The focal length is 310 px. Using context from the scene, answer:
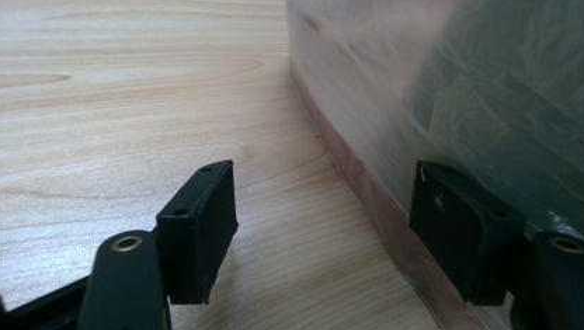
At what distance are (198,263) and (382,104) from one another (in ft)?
0.304

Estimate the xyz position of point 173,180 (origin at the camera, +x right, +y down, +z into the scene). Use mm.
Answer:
(-50, 7, 129)

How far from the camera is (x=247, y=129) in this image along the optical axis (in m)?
0.154

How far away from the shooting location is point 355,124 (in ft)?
0.461

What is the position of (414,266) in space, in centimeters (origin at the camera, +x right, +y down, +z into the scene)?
(5.0, 4.1, 12.2)

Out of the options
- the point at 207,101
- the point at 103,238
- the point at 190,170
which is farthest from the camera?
the point at 207,101

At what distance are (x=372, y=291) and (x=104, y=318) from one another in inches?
4.04

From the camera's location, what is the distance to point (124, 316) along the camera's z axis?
48 millimetres

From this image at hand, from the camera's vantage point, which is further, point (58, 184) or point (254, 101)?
point (254, 101)

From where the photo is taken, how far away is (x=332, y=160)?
157mm

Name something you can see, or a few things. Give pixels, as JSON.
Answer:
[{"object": "bag", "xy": [451, 82]}]

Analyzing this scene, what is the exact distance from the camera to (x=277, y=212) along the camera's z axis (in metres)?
0.133

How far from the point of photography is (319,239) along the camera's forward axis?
0.131 m

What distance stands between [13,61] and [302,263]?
162 millimetres

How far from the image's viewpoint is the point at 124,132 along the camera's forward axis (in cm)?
13.6

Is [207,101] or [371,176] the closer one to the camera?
[371,176]

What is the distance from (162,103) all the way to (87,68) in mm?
41

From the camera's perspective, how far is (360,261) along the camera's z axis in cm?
13.0
